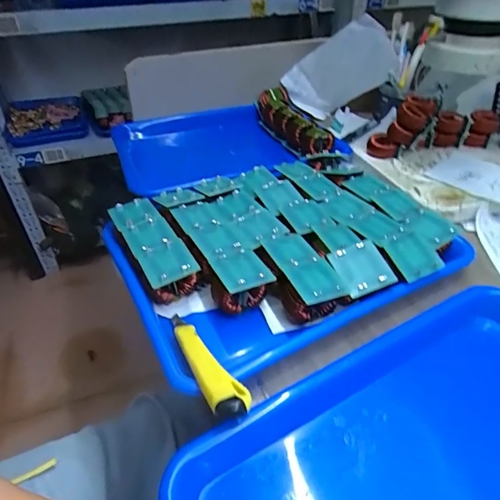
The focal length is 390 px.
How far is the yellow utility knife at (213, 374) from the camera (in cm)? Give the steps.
Edges: (172, 319), (249, 410)
Physical size across the view ~ 9.2 cm
Size in pixels = sqrt((249 - 172)**2 + (410 - 319)**2) = 119 px
Depth = focal length * physical size / size in pixels = 390 * 9.2 / 119 = 30.2 cm
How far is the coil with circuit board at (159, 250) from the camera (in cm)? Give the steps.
Edges: (129, 201), (183, 296)
Physical size across the view ~ 11.0 cm
Size in pixels = sqrt((183 - 129)**2 + (296 - 201)**2) = 109 px
Depth = focal length * physical size / size in pixels = 390 * 11.0 / 109 = 39.4 cm
